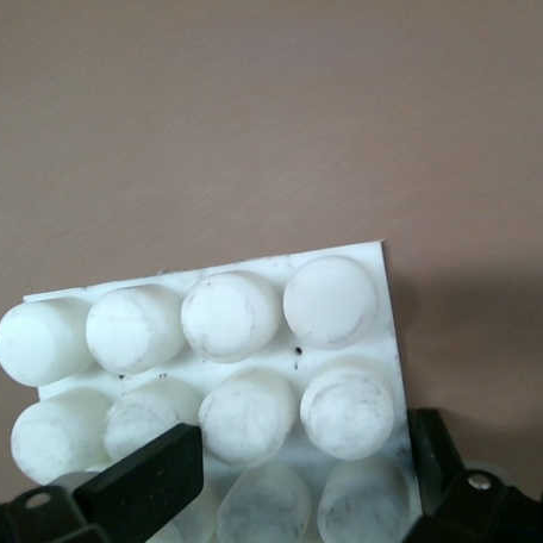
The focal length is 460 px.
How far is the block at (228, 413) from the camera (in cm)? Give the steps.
Physical size ≈ 12.2 cm
Edges: (13, 445), (403, 387)
Apparent size = sqrt((403 - 13)^2 + (445 - 387)^2) = 394 px
Depth = focal length * physical size / apparent size = 460 * 12.2 / 394 = 14.2 cm
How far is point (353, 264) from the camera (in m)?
0.13
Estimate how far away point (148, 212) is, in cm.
16.2
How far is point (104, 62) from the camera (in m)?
0.17
